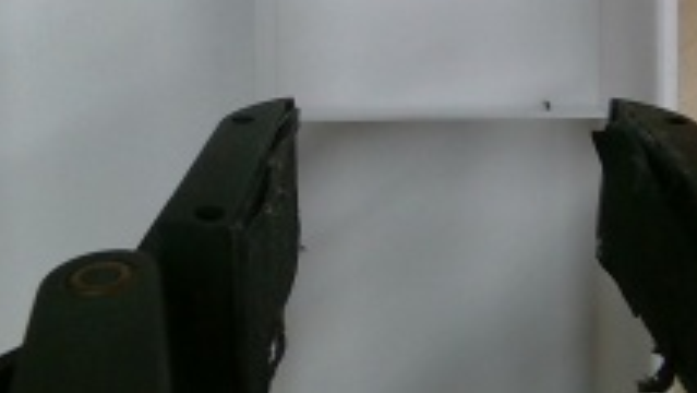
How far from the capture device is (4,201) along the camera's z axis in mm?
165

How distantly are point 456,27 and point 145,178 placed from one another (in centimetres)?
7.8

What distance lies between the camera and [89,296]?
2.73 inches

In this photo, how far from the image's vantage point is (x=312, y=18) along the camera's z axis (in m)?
0.16

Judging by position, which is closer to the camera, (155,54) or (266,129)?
(266,129)

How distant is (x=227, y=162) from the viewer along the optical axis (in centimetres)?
8.8

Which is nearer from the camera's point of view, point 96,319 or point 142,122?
point 96,319

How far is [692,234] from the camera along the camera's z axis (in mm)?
79

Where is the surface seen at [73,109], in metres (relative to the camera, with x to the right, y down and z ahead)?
(-0.061, -0.020, 0.162)

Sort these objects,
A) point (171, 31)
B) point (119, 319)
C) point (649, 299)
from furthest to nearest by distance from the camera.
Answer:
point (171, 31) > point (649, 299) > point (119, 319)

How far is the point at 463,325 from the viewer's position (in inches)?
6.58

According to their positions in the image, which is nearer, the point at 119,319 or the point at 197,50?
the point at 119,319

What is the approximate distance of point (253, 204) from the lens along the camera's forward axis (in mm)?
84

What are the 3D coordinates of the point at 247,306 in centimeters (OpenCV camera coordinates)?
(-1.1, 1.2, 7.9)

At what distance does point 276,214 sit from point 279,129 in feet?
0.04

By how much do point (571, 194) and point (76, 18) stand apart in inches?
4.67

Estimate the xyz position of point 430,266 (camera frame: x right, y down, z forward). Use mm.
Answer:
(19, 16, 165)

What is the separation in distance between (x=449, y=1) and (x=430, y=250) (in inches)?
2.24

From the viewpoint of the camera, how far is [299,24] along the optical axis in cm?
15.8

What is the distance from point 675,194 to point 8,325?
0.15 m

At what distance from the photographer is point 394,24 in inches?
6.20

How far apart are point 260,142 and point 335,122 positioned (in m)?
0.07

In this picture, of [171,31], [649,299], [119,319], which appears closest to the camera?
[119,319]
